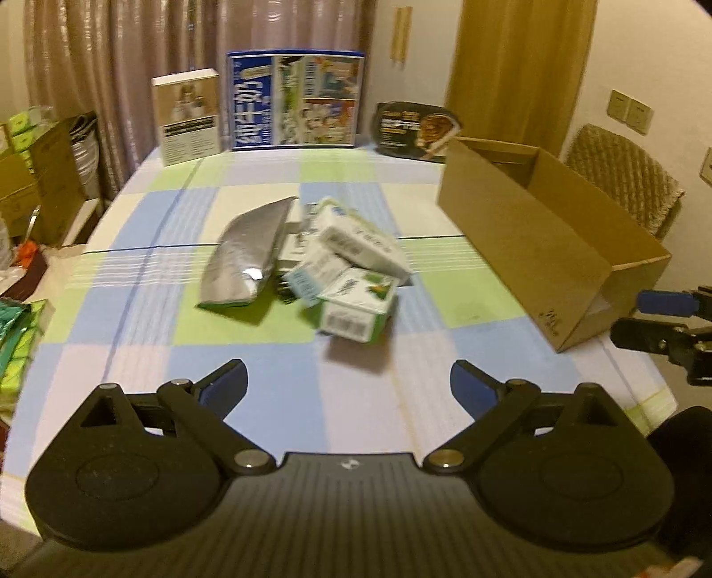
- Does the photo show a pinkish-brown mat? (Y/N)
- N
- What depth would a depth sensor at the camera report for the green-and-white box at pixel 358,307? I need it in centimetres.
- around 26.6cm
- camera to the silver foil pouch distance pls
I need it in centimetres.
- around 34.3cm
